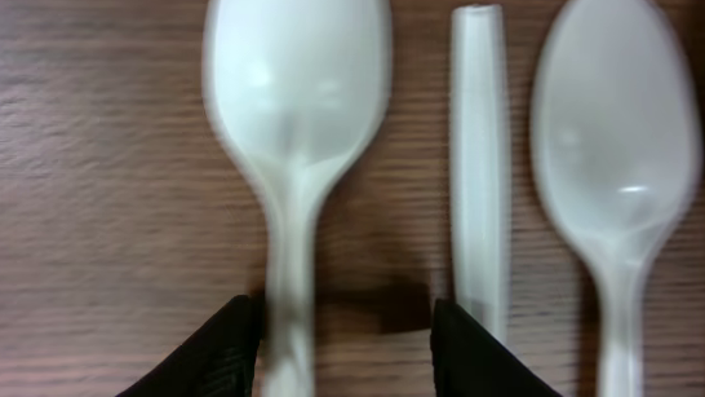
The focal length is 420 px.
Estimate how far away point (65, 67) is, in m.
0.088
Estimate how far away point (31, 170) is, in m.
0.090
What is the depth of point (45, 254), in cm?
9.3
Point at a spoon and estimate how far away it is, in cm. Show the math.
Position in the image: (615, 127)
Endpoints: (541, 195), (694, 183)
Size in the image = sqrt((694 - 541)^2 + (195 - 183)^2) = 153 px
True size ≈ 3.8 cm
Distance = focal length * true size / size in the image = 420 * 3.8 / 153 = 10.4 cm
